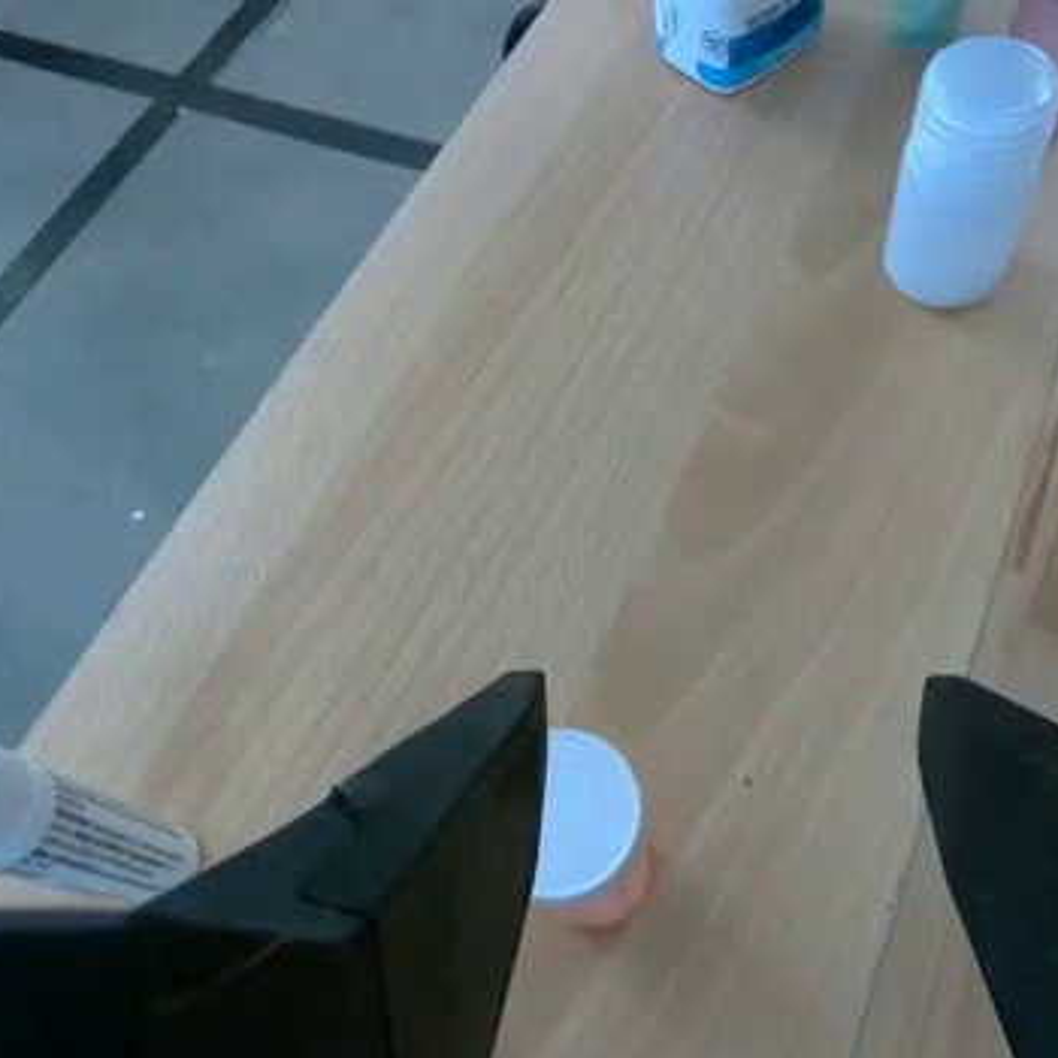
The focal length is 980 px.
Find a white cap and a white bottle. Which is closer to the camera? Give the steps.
White cap: pixel (590, 796), depth ≈ 15.2 cm
White bottle: pixel (996, 86), depth ≈ 22.6 cm
Compare the depths: 15.2 < 22.6
Closer: white cap
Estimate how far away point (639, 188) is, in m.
0.287
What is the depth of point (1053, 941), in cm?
7.8
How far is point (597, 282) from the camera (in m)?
0.273
